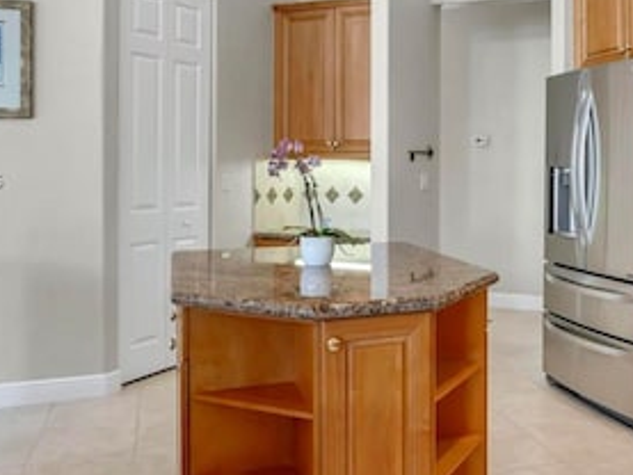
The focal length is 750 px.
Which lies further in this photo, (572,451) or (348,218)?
(348,218)

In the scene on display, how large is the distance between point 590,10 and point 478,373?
2.34 metres

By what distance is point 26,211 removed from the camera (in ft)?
13.5

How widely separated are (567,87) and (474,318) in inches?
66.4

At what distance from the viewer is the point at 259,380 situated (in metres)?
2.27

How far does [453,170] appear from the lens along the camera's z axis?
6.08 m

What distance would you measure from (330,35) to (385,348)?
12.1 ft

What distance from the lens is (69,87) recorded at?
13.4 feet

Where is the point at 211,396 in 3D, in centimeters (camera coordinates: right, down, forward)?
(-27, 43, 218)

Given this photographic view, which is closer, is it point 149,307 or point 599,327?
point 599,327

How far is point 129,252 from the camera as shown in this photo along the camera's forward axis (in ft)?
14.7

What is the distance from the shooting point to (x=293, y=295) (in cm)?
203

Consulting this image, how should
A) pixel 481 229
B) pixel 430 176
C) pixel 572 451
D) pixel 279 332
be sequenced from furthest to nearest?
pixel 481 229 > pixel 430 176 > pixel 572 451 > pixel 279 332

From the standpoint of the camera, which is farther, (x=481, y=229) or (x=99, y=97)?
(x=481, y=229)

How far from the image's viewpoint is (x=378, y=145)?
4.56 metres

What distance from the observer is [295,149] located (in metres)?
2.41

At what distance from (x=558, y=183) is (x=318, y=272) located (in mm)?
1822

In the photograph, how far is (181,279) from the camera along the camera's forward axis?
2.32 m

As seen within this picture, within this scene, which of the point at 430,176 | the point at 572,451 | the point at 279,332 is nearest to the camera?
the point at 279,332

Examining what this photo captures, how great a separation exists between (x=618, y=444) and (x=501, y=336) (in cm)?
202

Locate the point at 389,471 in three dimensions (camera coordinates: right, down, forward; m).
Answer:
(0.20, 0.62, 2.03)

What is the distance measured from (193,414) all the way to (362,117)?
3307mm

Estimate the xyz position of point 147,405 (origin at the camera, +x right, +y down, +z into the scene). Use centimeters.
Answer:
(-83, 85, 412)
